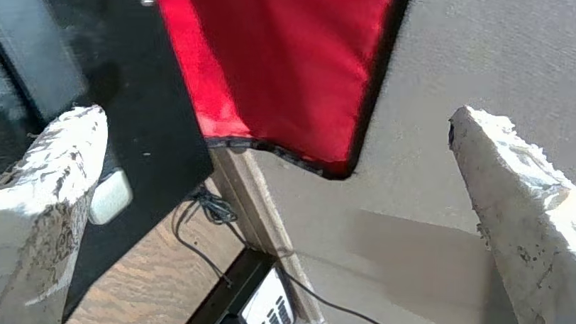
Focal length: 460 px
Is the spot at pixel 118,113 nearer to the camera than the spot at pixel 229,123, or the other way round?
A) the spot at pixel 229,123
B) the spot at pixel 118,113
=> B
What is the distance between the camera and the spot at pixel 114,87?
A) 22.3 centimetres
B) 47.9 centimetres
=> A
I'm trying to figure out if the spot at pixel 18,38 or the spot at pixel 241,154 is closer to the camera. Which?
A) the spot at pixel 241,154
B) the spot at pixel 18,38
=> B
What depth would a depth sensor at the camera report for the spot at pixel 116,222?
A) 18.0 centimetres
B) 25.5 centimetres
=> B
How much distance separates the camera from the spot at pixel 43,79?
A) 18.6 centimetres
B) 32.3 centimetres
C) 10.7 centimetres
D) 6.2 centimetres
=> A
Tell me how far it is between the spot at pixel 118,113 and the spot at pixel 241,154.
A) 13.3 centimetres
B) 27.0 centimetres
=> B
